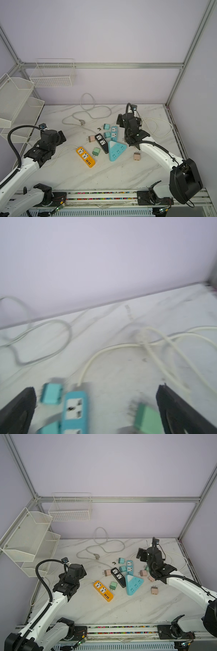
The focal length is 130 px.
[INFO] fingertip distance (the teal plug @ (51, 393)): 10 inches
[INFO] fingertip distance (the green plug @ (146, 419)): 9 inches
[INFO] fingertip distance (the long blue strip @ (74, 408)): 9 inches
